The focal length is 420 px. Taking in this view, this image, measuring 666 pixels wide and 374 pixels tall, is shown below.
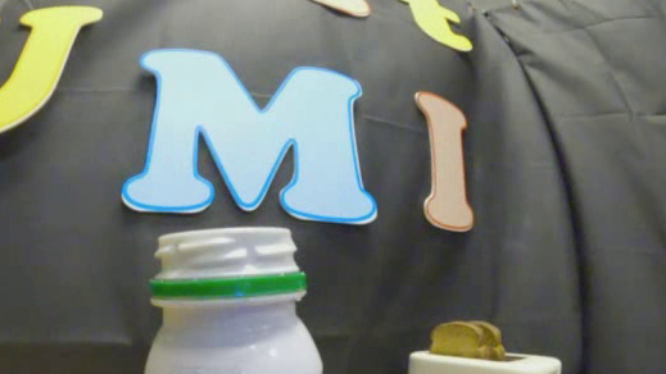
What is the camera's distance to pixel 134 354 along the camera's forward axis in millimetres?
408

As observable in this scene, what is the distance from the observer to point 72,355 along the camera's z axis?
369 millimetres

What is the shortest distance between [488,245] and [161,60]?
710 mm

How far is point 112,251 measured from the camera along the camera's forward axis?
43.9 centimetres

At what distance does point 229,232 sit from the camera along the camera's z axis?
0.295ft

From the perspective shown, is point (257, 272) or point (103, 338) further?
point (103, 338)

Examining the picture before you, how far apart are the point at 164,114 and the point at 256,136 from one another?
0.443ft

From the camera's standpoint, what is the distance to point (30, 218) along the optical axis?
399mm

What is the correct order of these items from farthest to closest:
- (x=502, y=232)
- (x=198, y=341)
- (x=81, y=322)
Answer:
(x=502, y=232) → (x=81, y=322) → (x=198, y=341)

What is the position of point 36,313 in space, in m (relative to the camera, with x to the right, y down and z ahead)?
(-0.343, 0.148, 0.364)

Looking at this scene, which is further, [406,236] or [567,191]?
[567,191]

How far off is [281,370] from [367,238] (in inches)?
22.32

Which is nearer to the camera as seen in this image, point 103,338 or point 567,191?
point 103,338

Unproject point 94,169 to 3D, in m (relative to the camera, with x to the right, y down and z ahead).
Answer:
(-0.295, -0.042, 0.463)

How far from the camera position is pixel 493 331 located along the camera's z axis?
522 mm

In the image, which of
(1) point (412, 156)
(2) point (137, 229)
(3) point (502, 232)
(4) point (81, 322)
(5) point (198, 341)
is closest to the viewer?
(5) point (198, 341)

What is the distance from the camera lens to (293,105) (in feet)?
2.143

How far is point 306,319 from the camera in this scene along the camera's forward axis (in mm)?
543

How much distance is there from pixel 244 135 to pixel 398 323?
1.340ft

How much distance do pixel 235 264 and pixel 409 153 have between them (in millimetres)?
700

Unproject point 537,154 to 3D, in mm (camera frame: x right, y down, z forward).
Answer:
(524, -132, 972)

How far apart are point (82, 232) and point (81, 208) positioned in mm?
36

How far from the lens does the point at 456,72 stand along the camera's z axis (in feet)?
3.198
